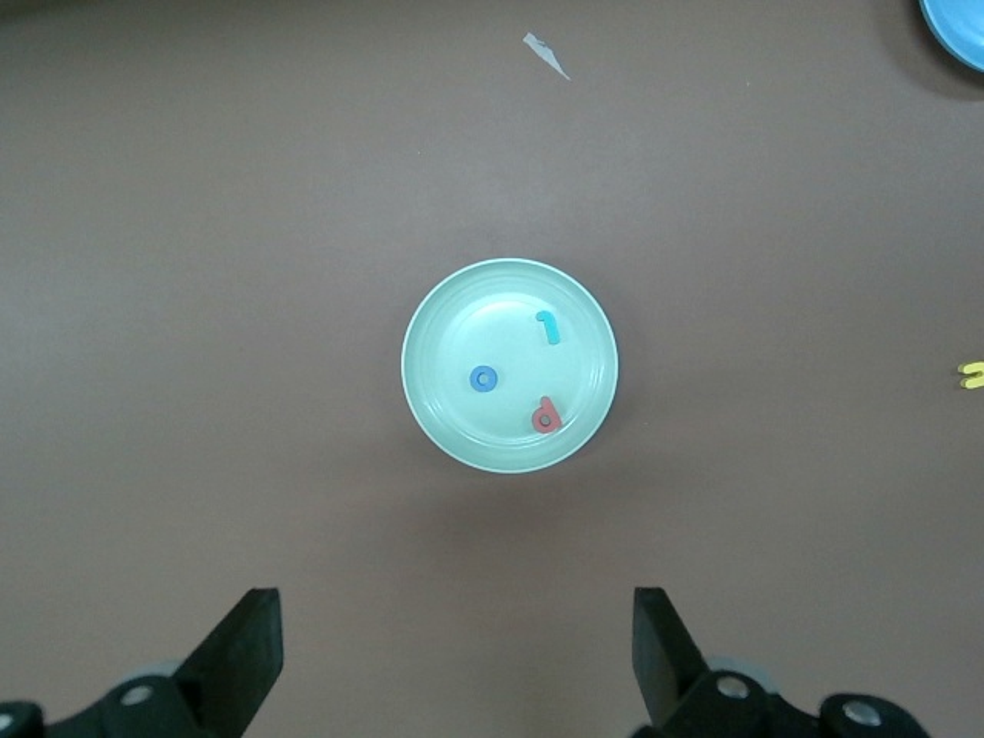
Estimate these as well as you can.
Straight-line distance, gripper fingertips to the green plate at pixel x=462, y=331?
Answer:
Around 16.2 inches, I'd say.
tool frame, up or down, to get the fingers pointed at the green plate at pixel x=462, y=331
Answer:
The gripper should go up.
